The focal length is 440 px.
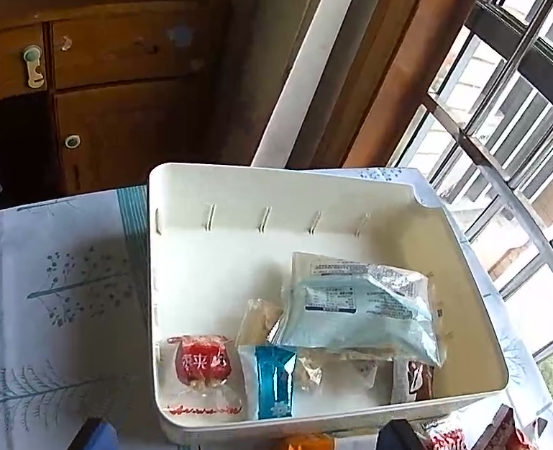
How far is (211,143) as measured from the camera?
99.0cm

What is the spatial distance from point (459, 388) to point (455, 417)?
3.0cm

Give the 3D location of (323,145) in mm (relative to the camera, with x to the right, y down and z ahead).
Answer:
(95, -161, 880)

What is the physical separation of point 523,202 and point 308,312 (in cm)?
43.4

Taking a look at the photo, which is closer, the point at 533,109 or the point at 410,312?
the point at 410,312

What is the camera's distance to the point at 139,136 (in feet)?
3.087

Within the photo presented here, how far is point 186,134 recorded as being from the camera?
0.994 meters

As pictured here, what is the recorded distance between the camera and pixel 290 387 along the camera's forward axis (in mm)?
348

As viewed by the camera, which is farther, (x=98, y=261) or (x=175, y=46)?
(x=175, y=46)

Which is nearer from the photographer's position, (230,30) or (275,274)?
(275,274)

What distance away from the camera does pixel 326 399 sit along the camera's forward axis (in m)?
0.381

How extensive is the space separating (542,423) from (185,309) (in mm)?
383

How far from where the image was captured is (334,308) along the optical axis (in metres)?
0.373

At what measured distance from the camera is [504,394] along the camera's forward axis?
0.444 meters

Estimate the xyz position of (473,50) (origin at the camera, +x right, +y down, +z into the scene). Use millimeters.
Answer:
(362, -335, 722)

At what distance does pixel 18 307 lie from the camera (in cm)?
36.2

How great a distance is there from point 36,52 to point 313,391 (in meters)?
0.724

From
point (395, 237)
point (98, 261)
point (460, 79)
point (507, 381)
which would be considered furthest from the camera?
point (460, 79)

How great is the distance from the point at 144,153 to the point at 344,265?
0.703m

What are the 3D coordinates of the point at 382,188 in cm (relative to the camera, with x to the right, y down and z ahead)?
(11.6, -4.3, 48.2)

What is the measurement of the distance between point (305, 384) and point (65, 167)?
77.9cm

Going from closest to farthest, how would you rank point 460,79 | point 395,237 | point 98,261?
point 98,261
point 395,237
point 460,79

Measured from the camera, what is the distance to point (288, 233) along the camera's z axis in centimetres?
50.5
